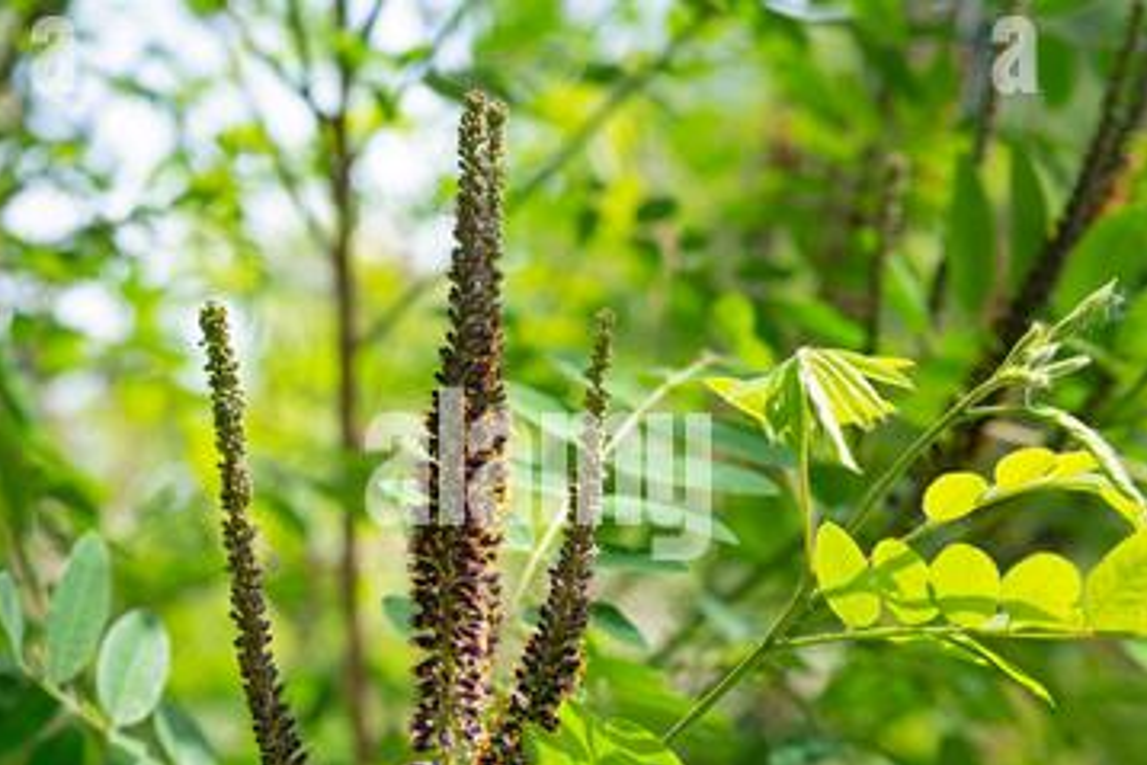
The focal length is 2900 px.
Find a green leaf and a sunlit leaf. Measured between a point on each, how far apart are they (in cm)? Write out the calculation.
Green leaf: pixel (969, 238), depth ≈ 76.7 cm
Sunlit leaf: pixel (78, 609), depth ≈ 69.1 cm
Difference across the image ≈ 24.3 cm
Depth difference = 76.7 - 69.1 = 7.6 cm
Straight-line distance = √(difference across the image² + depth difference²) = √(24.3² + 7.6²) = 25.5 cm
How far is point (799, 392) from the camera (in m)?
0.546
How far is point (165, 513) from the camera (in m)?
0.931
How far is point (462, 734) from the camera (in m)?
0.562
